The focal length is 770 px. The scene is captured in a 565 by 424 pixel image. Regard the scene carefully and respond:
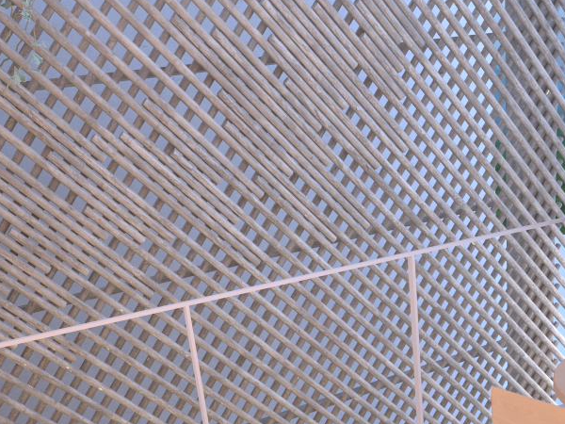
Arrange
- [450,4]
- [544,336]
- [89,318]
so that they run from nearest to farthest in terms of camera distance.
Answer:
[89,318], [450,4], [544,336]

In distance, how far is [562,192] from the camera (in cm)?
458

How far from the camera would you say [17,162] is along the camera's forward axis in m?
3.05

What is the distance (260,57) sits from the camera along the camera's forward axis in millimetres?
3678

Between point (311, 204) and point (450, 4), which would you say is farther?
point (450, 4)

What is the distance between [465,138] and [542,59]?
0.68 metres

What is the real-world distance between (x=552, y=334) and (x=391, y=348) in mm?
1273

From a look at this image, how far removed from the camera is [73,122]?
442 cm

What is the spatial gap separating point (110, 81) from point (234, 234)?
2.51ft

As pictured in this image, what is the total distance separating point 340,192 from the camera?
12.4ft

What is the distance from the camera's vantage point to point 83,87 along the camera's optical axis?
3.14 metres

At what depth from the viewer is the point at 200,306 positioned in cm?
345

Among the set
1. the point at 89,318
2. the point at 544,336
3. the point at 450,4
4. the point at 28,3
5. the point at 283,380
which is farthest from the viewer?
the point at 544,336

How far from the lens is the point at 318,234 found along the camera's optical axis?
3.71 m

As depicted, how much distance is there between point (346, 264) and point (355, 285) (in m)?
1.44

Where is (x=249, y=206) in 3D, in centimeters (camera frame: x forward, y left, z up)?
(487, 20, 2)

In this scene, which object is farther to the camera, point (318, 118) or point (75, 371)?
point (318, 118)

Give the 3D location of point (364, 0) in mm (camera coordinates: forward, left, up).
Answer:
(3839, -343, 842)

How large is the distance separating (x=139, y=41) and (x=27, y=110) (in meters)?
0.55

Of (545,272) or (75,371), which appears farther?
(545,272)

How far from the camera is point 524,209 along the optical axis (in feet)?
14.5

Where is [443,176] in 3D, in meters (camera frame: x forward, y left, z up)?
(4.19, -0.80, 0.15)

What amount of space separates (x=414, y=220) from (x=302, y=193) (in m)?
0.67
